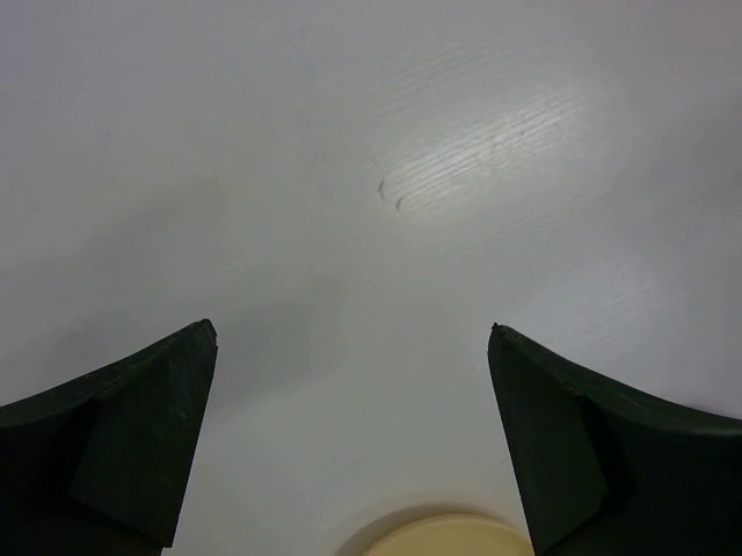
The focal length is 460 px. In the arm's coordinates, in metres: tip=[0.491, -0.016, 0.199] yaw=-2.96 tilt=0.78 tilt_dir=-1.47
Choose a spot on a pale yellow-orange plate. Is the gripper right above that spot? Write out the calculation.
Pale yellow-orange plate: at (446, 535)
Where the gripper would land: (346, 280)
Gap right in the picture ≈ 0.078 m
Gap up in the picture ≈ -0.213 m
Picture right, in the arm's axes = (cos(yaw), sin(yaw)) = (cos(-2.96), sin(-2.96)) = (-0.984, -0.181)
Picture up, in the arm's axes = (-sin(yaw), cos(yaw)) = (0.181, -0.984)
Move = gap right × picture right + gap up × picture up = 0.078 × (-0.984, -0.181) + (-0.213) × (0.181, -0.984) = (-0.115, 0.195) m
Target = tip + move = (0.491, -0.016) + (-0.115, 0.195) = (0.376, 0.179) m
Length of the move = √((-0.115)² + 0.195²) = 0.226 m
Lined up (within 0.02 m)? 0.226 ≥ 0.02, so no
